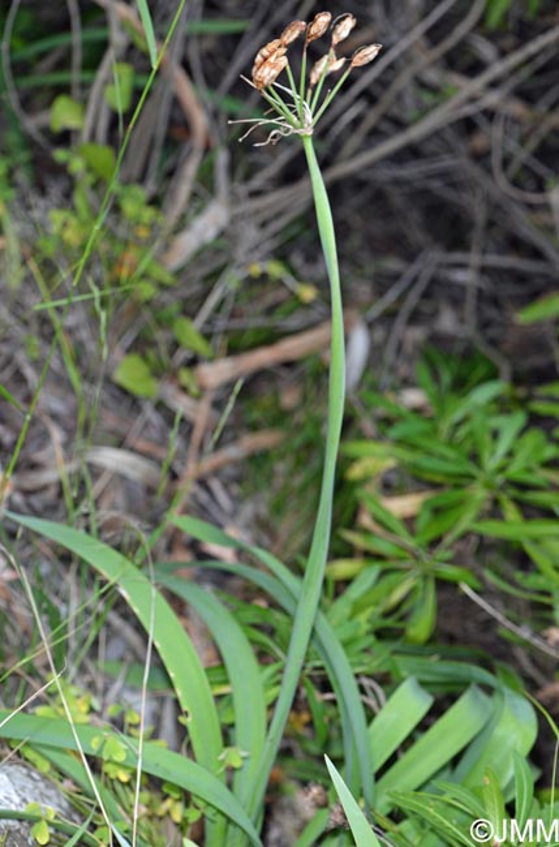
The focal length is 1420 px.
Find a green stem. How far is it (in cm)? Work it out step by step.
Pixel: (326, 490)
Endpoints: (253, 818), (310, 141)
Size in the image = sqrt((310 - 253)^2 + (818 - 141)^2) = 679 px
Actual size ≈ 47.9 cm
Depth = focal length * actual size / size in the image = 1420 * 47.9 / 679 = 100.2 cm
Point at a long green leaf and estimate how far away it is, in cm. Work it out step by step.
Pixel: (323, 643)
Endpoints: (183, 515), (370, 802)
Size in the image = sqrt((370 - 183)^2 + (802 - 515)^2) = 343 px
Actual size ≈ 25.8 cm
Depth = focal length * actual size / size in the image = 1420 * 25.8 / 343 = 106.8 cm
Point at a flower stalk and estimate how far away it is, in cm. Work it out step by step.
Pixel: (304, 123)
Endpoints: (258, 820), (323, 12)
Size in the image = sqrt((323 - 258)^2 + (820 - 12)^2) = 811 px
Actual size ≈ 52.8 cm
Depth = focal length * actual size / size in the image = 1420 * 52.8 / 811 = 92.4 cm
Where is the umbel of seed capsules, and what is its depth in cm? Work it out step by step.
Pixel: (310, 33)
Endpoints: (253, 64), (379, 44)
Size in the image = sqrt((379 - 253)^2 + (64 - 44)^2) = 128 px
Actual size ≈ 7.8 cm
Depth = focal length * actual size / size in the image = 1420 * 7.8 / 128 = 86.5 cm
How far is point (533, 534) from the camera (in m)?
1.35
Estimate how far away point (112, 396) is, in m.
1.55
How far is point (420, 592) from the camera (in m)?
1.34
